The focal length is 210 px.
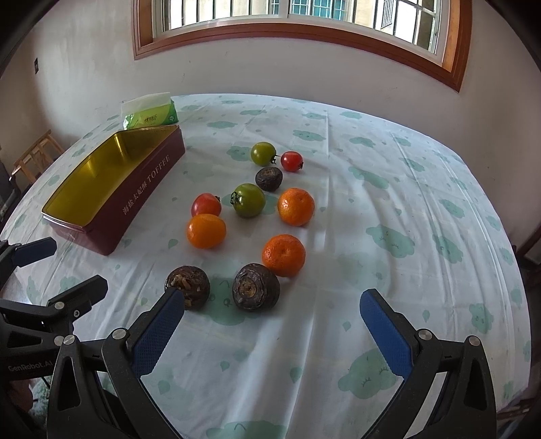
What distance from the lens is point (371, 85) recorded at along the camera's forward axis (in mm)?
600

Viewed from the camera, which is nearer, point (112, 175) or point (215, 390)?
point (215, 390)

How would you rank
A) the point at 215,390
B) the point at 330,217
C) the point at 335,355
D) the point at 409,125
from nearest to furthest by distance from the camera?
the point at 215,390 < the point at 335,355 < the point at 330,217 < the point at 409,125

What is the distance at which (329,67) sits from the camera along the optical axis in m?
0.60

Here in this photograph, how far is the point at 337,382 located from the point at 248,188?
20.6cm

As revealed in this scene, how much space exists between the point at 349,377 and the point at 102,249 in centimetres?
28.4

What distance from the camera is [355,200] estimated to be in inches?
10.43

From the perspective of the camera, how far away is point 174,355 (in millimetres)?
137

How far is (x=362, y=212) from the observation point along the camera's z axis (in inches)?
9.82

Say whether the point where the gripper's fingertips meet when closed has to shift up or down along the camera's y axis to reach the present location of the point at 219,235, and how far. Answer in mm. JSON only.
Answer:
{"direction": "up", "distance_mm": 30}

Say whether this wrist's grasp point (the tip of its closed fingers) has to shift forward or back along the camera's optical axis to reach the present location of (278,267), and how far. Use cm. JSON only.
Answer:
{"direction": "forward", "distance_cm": 4.5}

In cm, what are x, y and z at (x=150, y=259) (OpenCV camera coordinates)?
(-12.9, 3.3, 19.3)

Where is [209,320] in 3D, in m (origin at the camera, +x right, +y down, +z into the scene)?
(-0.053, 0.079, 0.161)

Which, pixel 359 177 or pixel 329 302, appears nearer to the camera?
pixel 329 302

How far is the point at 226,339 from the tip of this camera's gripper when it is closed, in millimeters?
71

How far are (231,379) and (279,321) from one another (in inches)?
2.54

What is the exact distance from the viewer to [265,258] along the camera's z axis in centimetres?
17.9

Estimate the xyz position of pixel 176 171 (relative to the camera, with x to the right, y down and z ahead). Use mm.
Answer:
(-148, -89, 292)

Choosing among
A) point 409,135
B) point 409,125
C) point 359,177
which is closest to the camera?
point 359,177

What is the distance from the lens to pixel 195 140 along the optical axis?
0.36 meters

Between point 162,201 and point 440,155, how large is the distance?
0.67 meters

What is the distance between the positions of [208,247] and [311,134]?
319 mm

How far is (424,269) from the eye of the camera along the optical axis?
19.7 cm

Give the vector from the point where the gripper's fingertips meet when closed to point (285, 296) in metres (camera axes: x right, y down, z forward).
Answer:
(0.011, 0.024, 0.049)

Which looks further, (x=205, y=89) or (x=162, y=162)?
(x=205, y=89)

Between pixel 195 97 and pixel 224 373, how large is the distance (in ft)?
2.39

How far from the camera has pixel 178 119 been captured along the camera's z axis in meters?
0.44
